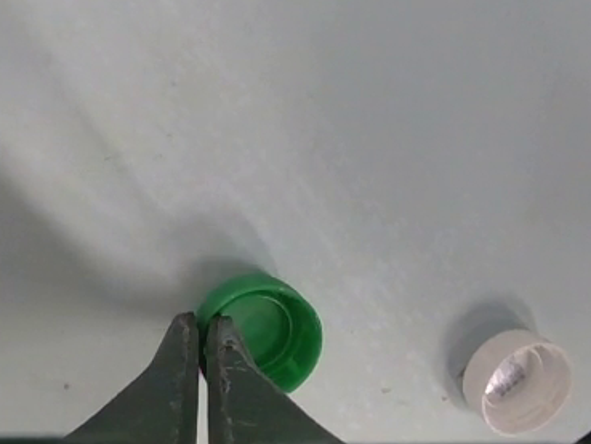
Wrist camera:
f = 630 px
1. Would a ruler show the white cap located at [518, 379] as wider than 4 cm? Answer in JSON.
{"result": false}
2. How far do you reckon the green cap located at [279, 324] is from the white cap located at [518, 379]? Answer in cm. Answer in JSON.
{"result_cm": 8}
